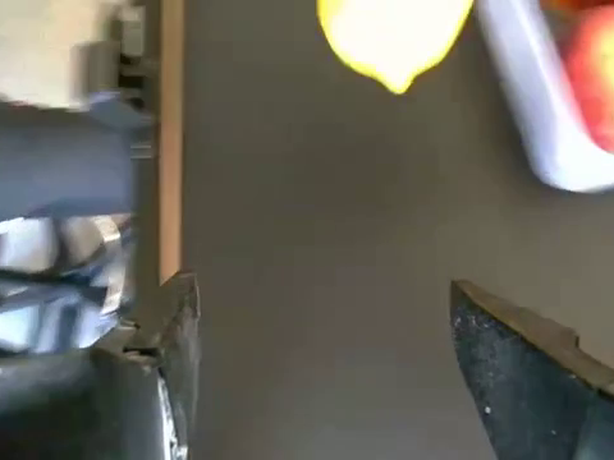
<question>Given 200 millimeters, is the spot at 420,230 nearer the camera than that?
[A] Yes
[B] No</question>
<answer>[B] No</answer>
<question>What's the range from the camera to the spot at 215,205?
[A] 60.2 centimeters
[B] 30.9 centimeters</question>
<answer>[B] 30.9 centimeters</answer>
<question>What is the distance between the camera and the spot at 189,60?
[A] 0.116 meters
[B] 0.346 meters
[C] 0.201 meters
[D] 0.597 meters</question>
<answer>[B] 0.346 meters</answer>
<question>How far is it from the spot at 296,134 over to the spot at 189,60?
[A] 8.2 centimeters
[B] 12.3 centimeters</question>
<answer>[B] 12.3 centimeters</answer>
